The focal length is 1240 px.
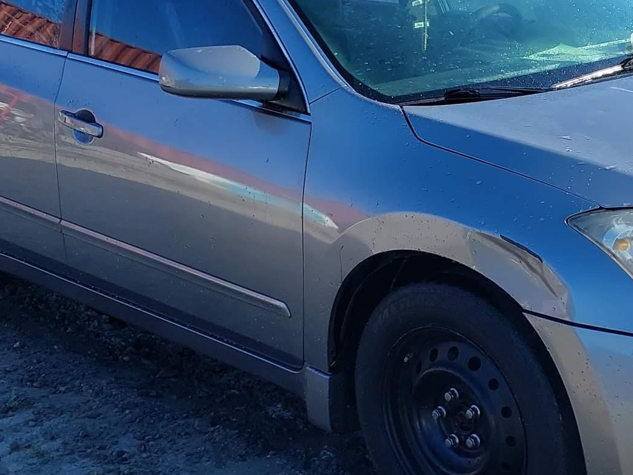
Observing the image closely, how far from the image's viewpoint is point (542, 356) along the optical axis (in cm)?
294

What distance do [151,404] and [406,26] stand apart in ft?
5.33

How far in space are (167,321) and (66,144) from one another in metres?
0.75

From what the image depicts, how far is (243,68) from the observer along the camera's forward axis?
3568 mm

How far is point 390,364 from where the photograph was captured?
337 centimetres

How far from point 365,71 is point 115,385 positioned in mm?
1680

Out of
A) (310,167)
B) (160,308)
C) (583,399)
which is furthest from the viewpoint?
(160,308)

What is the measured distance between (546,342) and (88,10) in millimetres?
2323

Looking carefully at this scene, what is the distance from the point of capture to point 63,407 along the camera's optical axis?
4.44 m

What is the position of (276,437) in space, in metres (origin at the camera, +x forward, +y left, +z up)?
(4.13, 0.13, -0.66)

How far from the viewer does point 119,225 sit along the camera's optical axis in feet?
13.9

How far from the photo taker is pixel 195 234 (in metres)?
3.90

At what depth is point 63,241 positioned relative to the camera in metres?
4.55

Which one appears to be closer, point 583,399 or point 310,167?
point 583,399

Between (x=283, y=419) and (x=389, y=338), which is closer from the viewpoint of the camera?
(x=389, y=338)

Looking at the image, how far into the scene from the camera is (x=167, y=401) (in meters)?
4.46

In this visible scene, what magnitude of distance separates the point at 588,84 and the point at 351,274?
94cm

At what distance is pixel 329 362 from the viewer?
3.56m

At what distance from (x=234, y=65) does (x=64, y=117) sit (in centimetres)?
105

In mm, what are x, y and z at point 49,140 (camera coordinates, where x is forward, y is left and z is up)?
(4487, 947, 350)

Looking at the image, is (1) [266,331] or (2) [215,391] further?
(2) [215,391]

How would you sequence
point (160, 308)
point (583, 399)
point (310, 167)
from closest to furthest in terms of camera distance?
point (583, 399) < point (310, 167) < point (160, 308)

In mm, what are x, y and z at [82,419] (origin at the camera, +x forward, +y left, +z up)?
(4344, 796, -621)
